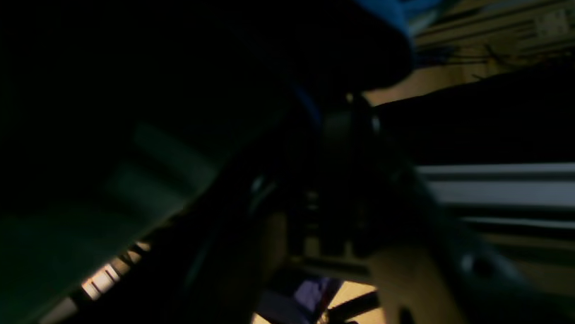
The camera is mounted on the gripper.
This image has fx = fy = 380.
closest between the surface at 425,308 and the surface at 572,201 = The surface at 425,308.
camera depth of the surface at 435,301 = 63 millimeters.
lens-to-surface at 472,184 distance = 214 millimeters.
